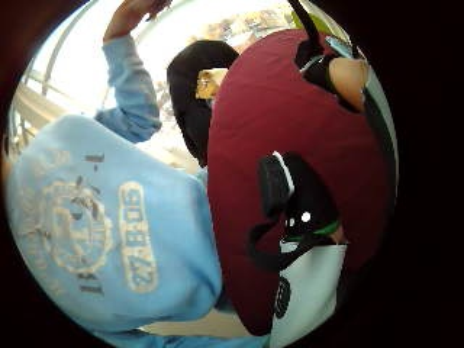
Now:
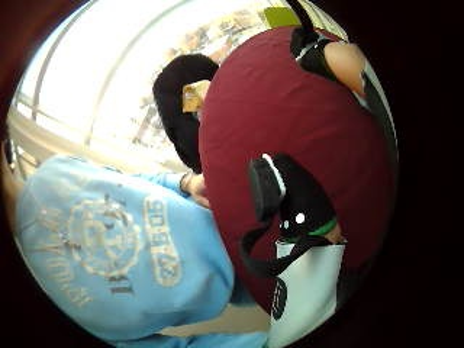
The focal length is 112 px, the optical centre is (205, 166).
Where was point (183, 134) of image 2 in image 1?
[193, 121]
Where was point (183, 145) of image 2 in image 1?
[191, 133]
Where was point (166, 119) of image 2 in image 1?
[177, 103]
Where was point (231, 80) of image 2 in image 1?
[252, 70]
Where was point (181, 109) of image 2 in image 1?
[195, 95]
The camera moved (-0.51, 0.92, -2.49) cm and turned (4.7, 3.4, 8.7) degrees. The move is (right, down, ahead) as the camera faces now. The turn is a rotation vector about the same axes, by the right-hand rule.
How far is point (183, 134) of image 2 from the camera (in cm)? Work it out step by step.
Same point in image 1: (193, 121)
Lens distortion: small
Corrected for the turn = (193, 121) rotated by (-4.7, -3.4, -8.7) degrees = (181, 134)
Disparity in x = 181 - 183 = -2 px, too small to triangulate
Depth ≈ 53.6 cm
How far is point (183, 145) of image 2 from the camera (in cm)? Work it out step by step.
Same point in image 1: (191, 133)
Lens distortion: small
Corrected for the turn = (191, 133) rotated by (-4.7, -3.4, -8.7) degrees = (180, 145)
Disparity in x = 180 - 183 = -3 px, too small to triangulate
Depth ≈ 55.8 cm
